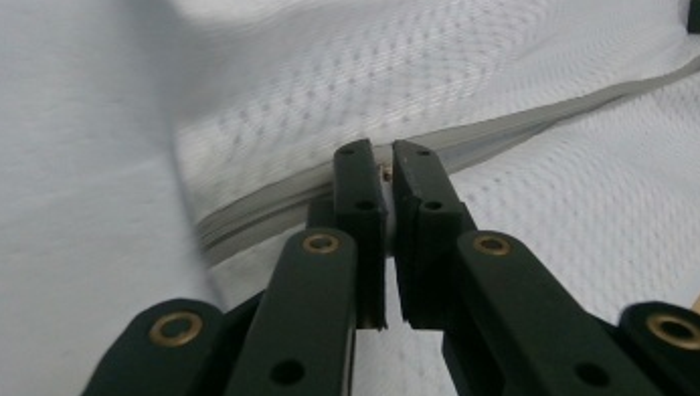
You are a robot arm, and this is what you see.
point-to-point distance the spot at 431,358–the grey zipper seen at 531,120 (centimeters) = 11.5
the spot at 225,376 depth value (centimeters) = 6.2
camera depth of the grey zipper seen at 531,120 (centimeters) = 18.5
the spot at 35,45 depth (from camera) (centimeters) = 11.3
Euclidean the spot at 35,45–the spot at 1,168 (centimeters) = 3.5
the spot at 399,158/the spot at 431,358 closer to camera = spot at 399,158
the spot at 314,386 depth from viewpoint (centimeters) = 5.0
